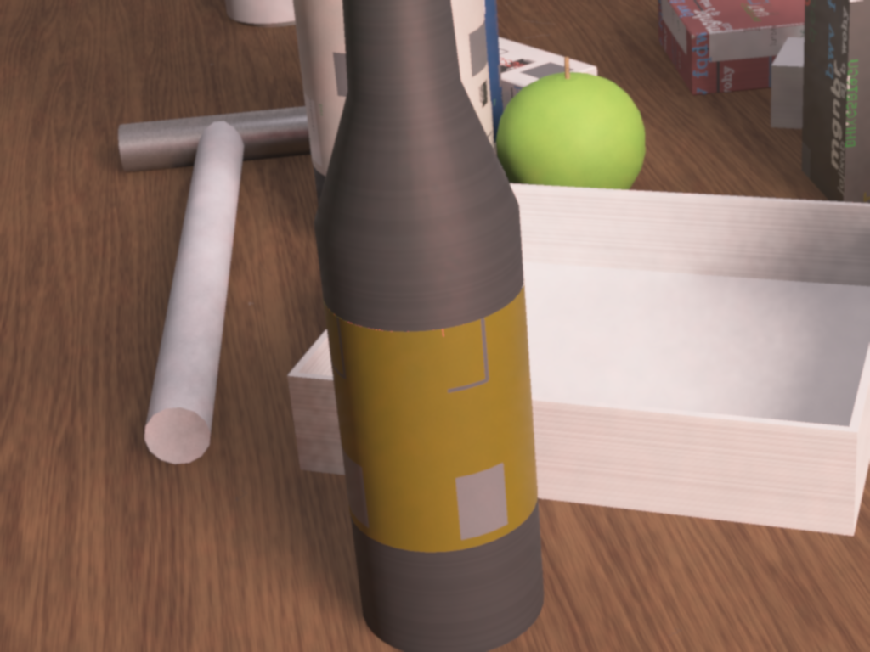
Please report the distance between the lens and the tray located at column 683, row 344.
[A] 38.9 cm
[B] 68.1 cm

[B] 68.1 cm

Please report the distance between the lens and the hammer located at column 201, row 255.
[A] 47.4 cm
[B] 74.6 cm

[B] 74.6 cm

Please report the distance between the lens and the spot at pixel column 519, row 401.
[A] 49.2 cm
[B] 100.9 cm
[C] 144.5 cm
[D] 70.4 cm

[A] 49.2 cm

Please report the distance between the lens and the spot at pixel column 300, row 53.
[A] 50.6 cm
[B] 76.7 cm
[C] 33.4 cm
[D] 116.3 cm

[B] 76.7 cm

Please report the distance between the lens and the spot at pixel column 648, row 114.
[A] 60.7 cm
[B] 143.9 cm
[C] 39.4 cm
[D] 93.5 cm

[D] 93.5 cm

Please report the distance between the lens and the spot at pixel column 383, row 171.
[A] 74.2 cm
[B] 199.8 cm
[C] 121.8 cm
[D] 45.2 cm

[D] 45.2 cm

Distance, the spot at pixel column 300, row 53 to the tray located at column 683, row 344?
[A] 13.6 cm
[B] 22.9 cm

[B] 22.9 cm

